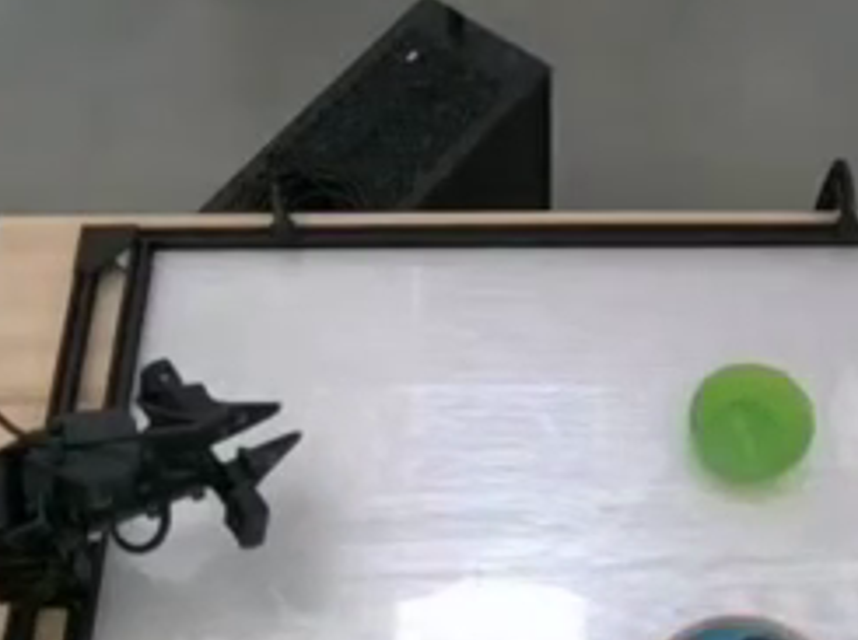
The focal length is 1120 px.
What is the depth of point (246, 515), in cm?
91.0
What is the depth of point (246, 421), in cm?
100.9
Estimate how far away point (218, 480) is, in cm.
94.9
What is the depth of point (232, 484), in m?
0.921
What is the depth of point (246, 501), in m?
0.914
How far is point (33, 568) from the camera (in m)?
0.915
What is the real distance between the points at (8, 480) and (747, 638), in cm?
57.6
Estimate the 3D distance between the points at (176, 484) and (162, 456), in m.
0.028
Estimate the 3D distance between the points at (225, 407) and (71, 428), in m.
0.174
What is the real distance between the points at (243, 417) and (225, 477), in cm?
7.9
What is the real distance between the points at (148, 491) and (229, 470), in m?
0.066
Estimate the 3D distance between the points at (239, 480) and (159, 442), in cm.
7.2
